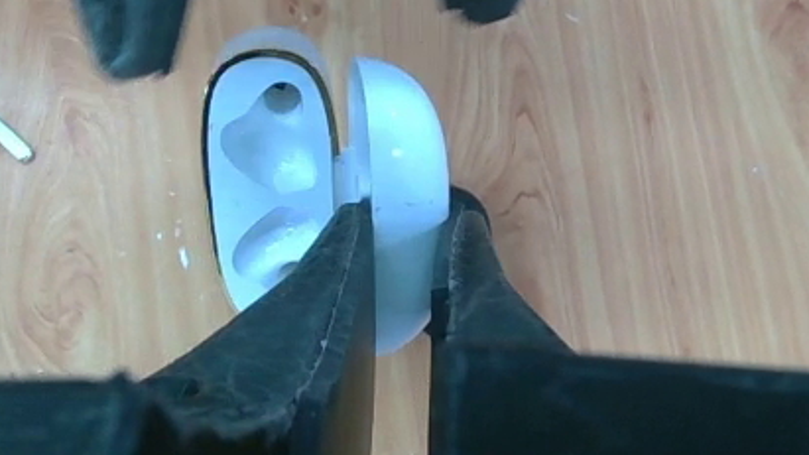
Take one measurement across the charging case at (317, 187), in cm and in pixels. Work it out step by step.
True size ~ 4.3 cm
Opposite edges: (206, 167), (448, 212)
Apparent size = sqrt((448 - 206)**2 + (212 - 167)**2) = 246 px
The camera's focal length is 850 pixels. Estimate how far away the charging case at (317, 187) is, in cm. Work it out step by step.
Depth = focal length * true size / apparent size = 850 * 4.3 / 246 = 14.9 cm
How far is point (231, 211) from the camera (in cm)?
14.6
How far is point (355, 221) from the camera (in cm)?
13.2
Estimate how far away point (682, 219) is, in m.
0.423
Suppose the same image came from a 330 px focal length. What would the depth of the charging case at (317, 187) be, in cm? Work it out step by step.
Depth = focal length * true size / apparent size = 330 * 4.3 / 246 = 5.8 cm
